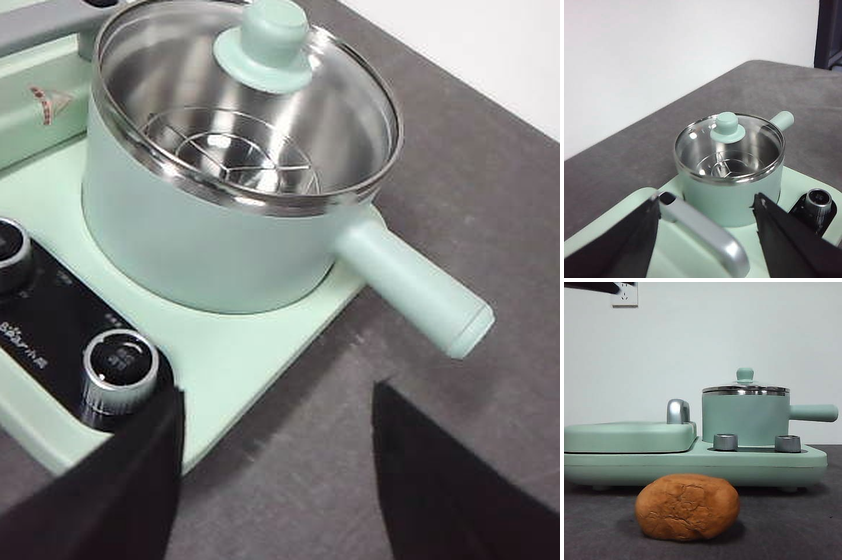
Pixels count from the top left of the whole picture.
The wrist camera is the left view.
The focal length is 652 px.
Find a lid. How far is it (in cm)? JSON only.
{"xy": [267, 65], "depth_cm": 30.4}
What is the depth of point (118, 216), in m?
0.32
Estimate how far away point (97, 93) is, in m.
0.30
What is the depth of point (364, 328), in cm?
44.0
